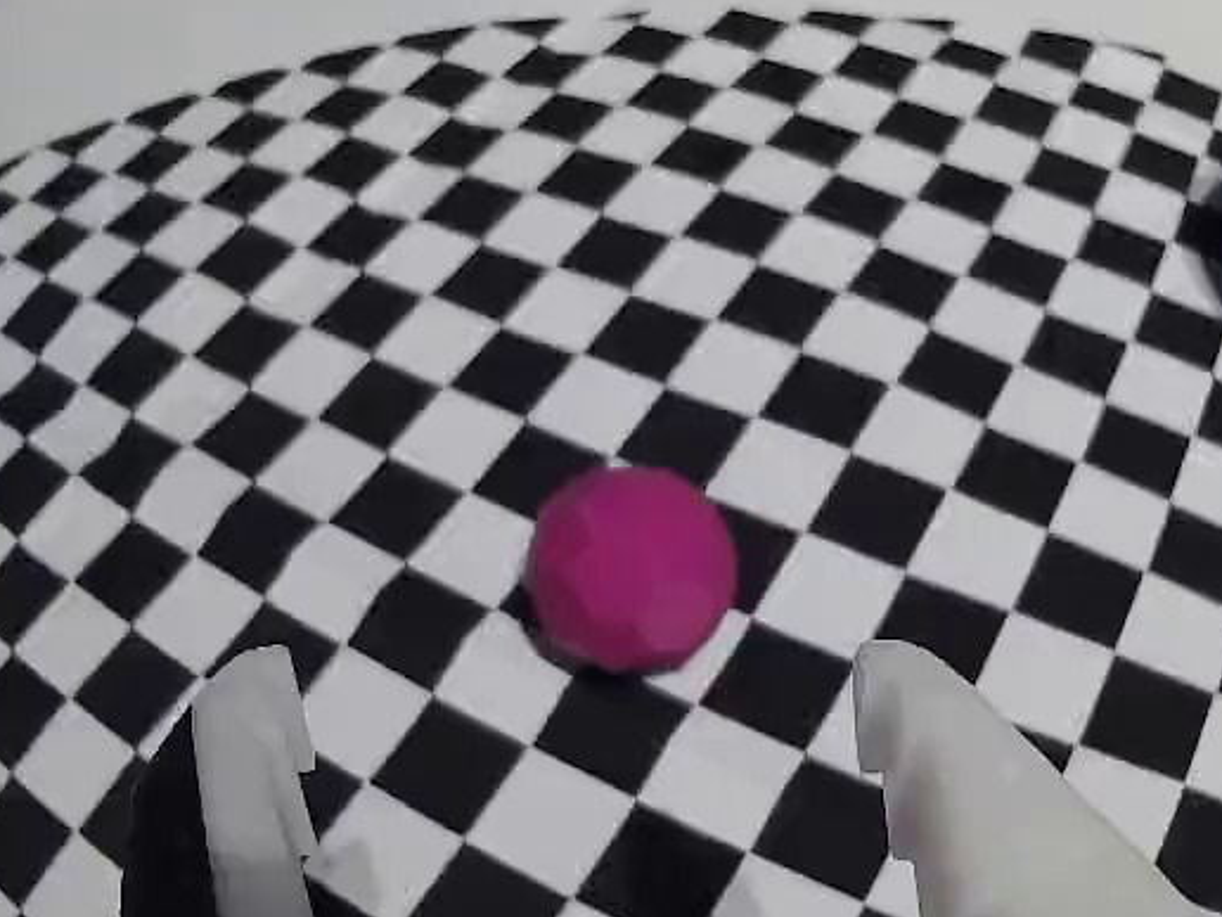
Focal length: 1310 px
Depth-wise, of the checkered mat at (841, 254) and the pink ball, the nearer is the pink ball.
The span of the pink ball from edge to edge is 3.4 cm.
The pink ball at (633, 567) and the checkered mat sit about 11.6 cm from each other.
